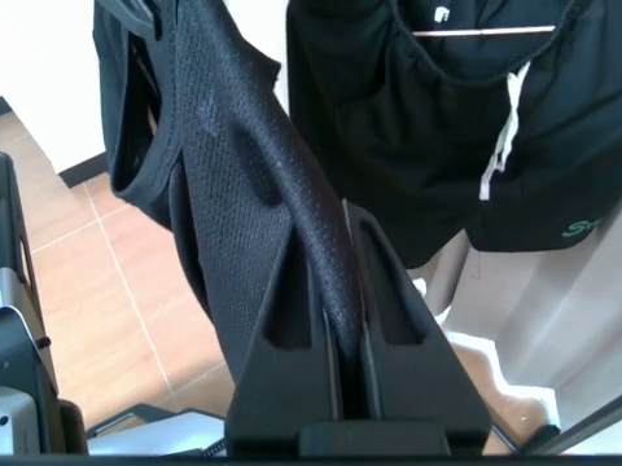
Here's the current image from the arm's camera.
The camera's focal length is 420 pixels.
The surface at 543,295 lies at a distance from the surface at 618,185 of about 36 centimetres.
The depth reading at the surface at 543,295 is 82 centimetres.
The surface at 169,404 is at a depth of 108 centimetres.
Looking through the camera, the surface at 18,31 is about 121 centimetres away.
